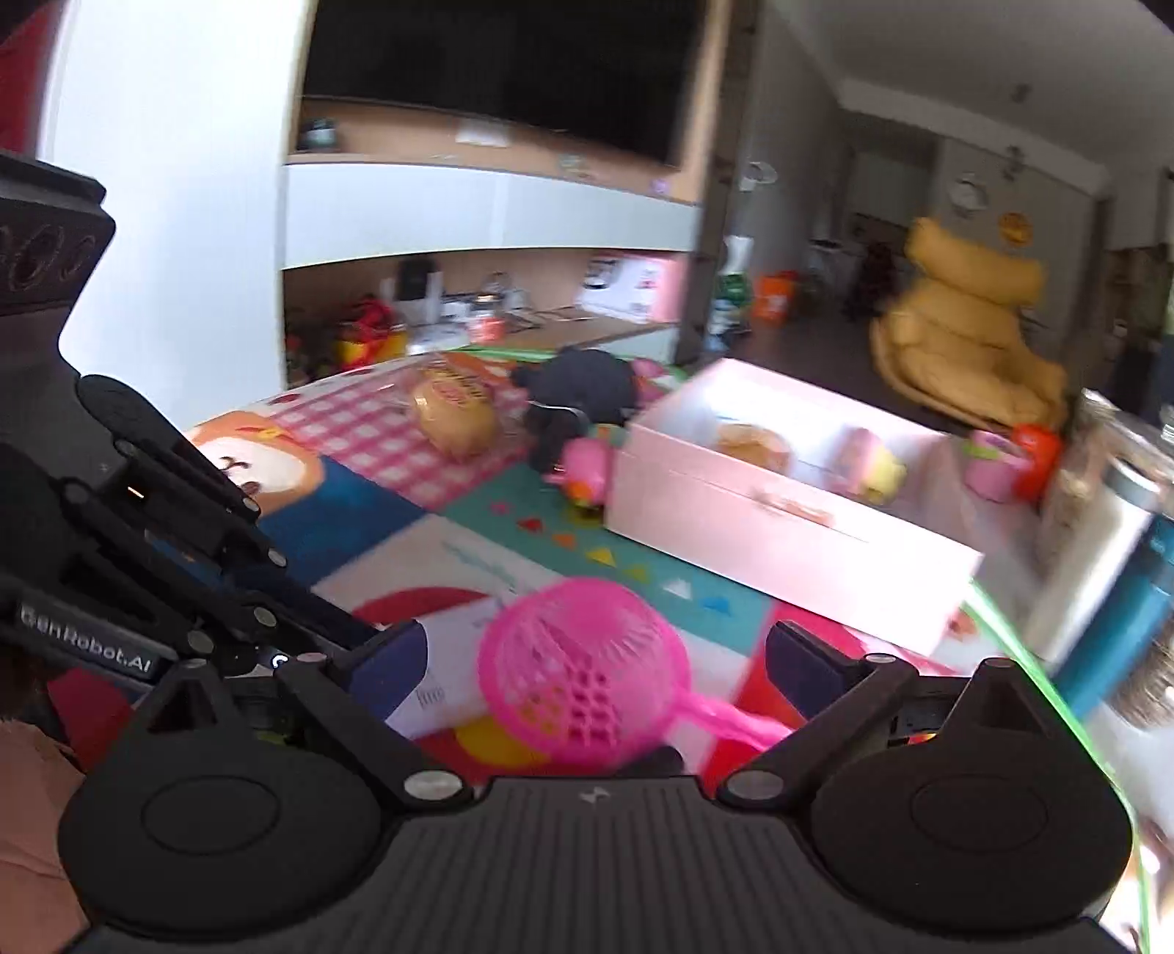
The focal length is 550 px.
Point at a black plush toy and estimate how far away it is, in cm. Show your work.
Position in the image: (577, 389)
Edges: (523, 422), (636, 381)
Size in the image = sqrt((636 - 523)^2 + (422 - 381)^2) = 120 px
True size ≈ 8.7 cm
Depth = focal length * true size / size in the image = 550 * 8.7 / 120 = 39.9 cm
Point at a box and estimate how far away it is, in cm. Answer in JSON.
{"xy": [866, 568], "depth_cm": 25.3}
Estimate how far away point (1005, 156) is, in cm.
329.2
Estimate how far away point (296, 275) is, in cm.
107.0
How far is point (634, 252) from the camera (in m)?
1.988
